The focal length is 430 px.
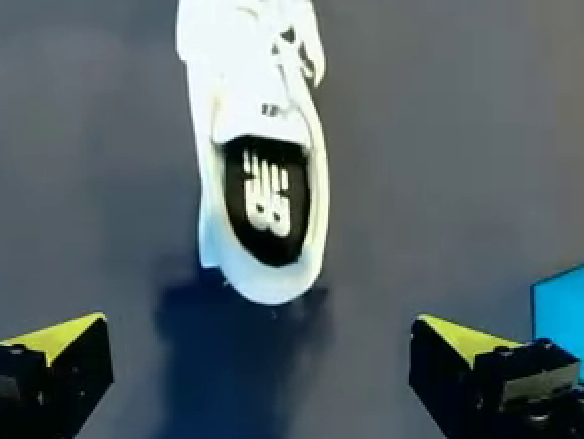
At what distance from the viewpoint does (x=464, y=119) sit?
0.350 metres

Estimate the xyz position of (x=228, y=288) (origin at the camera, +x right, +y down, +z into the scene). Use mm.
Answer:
(-49, 55, 328)

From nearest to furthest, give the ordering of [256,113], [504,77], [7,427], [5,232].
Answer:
[7,427] < [256,113] < [5,232] < [504,77]

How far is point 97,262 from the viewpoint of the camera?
0.315 metres

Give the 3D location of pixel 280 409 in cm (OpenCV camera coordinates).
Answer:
(-0.7, 16.2, 33.4)

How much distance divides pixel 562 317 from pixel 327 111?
0.914ft

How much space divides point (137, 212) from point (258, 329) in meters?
0.133

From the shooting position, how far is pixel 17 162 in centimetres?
30.4

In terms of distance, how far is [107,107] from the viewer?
0.313m

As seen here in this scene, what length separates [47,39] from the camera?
0.998 ft

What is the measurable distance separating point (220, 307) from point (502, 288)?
0.252 metres

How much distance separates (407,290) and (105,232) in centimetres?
25.1

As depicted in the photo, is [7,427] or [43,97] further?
[43,97]

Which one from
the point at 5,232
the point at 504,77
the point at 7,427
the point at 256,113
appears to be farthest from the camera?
the point at 504,77

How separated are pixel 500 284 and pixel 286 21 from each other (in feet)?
0.957

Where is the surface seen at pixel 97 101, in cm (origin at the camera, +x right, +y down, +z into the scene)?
(-15.9, -9.4, 31.2)

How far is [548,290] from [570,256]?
0.060 meters

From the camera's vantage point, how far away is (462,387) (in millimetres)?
89

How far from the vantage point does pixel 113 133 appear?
12.38 inches

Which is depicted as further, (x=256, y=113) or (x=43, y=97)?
(x=43, y=97)

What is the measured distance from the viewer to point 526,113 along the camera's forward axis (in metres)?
0.358

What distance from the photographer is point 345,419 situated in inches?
13.42

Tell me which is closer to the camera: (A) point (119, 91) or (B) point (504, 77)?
(A) point (119, 91)
